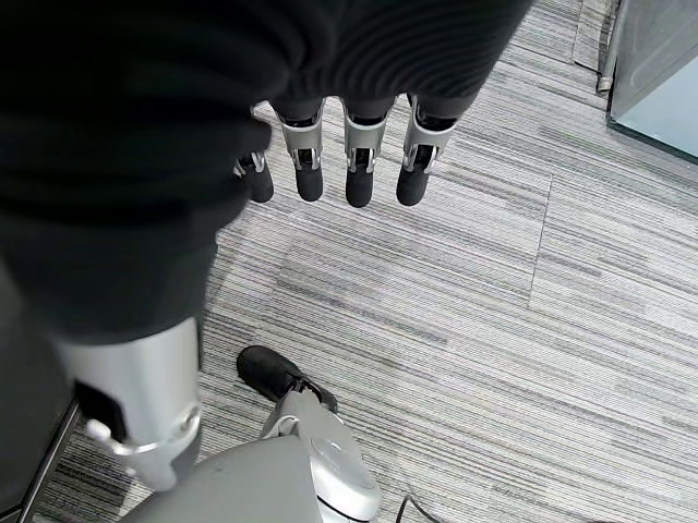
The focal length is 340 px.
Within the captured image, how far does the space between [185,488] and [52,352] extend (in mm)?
213

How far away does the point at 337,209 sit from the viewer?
67.3 cm

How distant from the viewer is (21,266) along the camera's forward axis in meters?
0.06

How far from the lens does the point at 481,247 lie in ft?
2.20

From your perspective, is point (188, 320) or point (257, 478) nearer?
point (188, 320)

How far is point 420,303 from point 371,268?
11.1 centimetres

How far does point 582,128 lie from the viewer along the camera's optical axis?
2.495ft

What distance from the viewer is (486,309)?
25.15 inches

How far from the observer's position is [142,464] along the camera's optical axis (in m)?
0.09

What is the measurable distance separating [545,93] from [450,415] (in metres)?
0.74

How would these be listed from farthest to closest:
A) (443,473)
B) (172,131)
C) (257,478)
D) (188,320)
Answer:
(443,473), (257,478), (188,320), (172,131)

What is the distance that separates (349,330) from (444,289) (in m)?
0.20

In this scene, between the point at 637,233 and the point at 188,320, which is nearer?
the point at 188,320

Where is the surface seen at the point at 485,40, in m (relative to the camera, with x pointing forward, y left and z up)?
(0.070, -0.031, 0.049)

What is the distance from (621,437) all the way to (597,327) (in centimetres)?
19.3

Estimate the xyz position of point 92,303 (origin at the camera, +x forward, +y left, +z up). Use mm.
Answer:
(65, 46, -5)

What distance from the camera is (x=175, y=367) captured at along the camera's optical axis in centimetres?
8.0

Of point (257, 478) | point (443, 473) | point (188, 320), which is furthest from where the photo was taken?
point (443, 473)

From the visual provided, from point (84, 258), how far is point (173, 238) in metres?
0.01

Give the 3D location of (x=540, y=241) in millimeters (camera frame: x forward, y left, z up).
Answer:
(684, -412, 73)

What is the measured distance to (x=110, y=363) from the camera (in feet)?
0.23

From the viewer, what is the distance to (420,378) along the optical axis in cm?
59.8

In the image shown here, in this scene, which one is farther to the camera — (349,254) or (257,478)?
(349,254)
